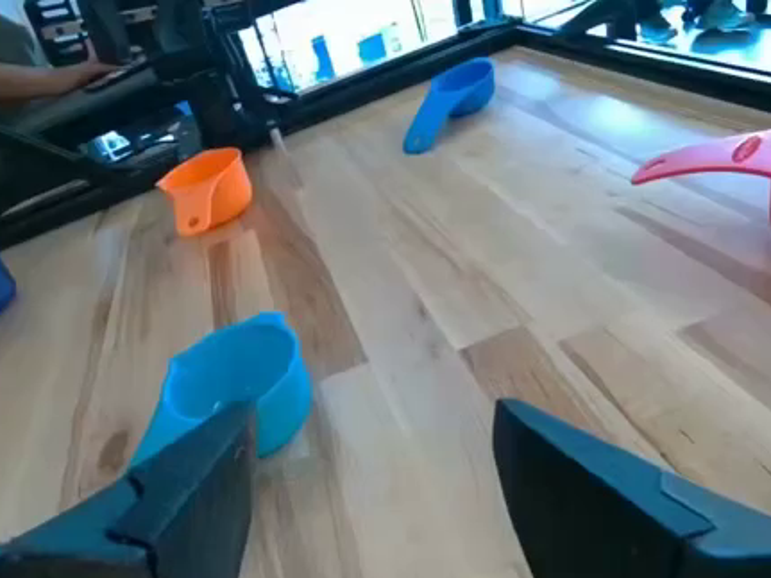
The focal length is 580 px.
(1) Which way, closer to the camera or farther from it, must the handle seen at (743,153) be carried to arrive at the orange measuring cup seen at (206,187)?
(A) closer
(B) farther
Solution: B
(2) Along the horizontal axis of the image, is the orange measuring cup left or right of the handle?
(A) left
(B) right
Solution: A
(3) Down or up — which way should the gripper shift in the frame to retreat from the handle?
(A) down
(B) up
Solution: A
